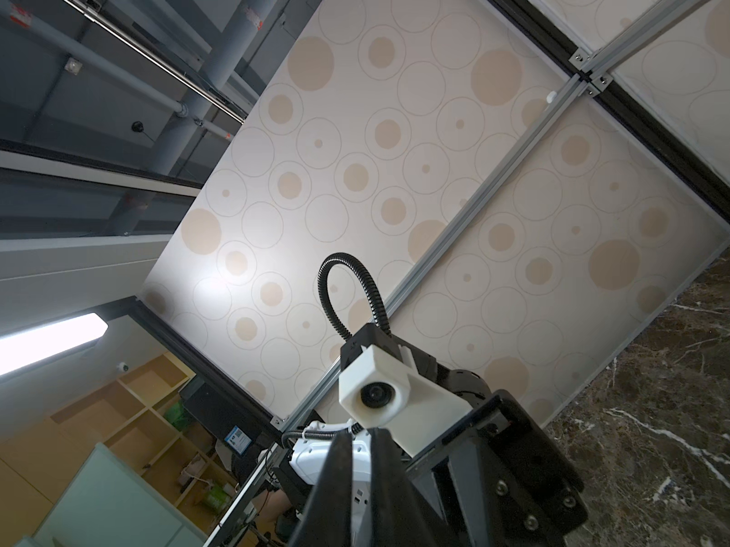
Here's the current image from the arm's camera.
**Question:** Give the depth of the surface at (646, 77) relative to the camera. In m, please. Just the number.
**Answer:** 0.559

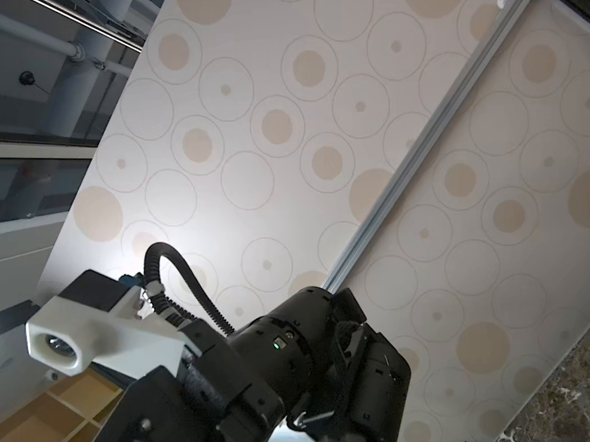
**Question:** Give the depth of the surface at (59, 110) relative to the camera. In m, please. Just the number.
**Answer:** 2.455

